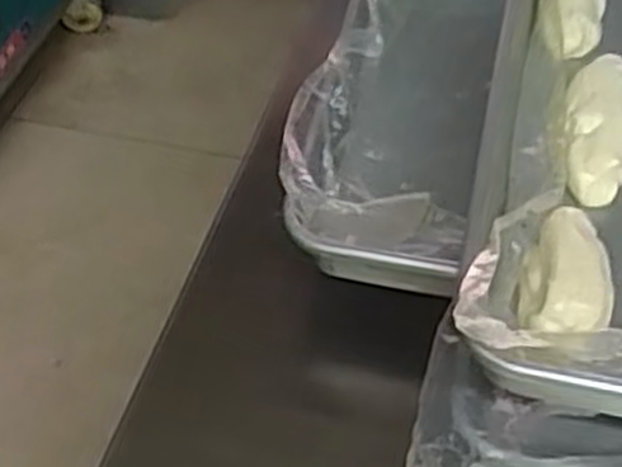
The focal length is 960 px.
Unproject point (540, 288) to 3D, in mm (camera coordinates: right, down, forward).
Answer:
(124, 30, 529)

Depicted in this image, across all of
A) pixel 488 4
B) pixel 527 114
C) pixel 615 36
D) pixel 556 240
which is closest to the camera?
pixel 556 240

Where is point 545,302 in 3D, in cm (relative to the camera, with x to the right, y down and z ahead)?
(12.7, 3.7, 53.0)

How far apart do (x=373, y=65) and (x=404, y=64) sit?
0.059 meters

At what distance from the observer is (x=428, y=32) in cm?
72.2

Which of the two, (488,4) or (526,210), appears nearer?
(526,210)

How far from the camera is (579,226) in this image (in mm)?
517

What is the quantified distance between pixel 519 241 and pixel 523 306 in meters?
0.037

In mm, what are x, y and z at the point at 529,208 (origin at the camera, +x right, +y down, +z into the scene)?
(119, -14, 530)

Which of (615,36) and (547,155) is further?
(615,36)

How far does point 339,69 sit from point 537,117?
0.131 m

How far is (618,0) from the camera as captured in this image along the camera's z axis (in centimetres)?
66.9

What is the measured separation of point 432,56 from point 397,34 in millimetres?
33

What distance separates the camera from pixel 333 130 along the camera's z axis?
2.026 ft

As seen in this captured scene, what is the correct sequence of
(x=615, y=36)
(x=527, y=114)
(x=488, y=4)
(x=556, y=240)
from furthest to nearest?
(x=488, y=4) > (x=615, y=36) > (x=527, y=114) > (x=556, y=240)

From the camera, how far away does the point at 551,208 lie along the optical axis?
0.525m

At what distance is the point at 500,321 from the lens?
539mm

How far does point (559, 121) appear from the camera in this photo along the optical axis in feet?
1.848

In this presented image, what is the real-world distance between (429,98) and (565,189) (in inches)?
6.65

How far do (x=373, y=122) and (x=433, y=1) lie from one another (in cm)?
14.6

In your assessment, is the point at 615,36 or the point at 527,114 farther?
the point at 615,36

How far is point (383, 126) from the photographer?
65.7 centimetres

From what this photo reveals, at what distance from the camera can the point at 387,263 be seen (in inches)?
21.09
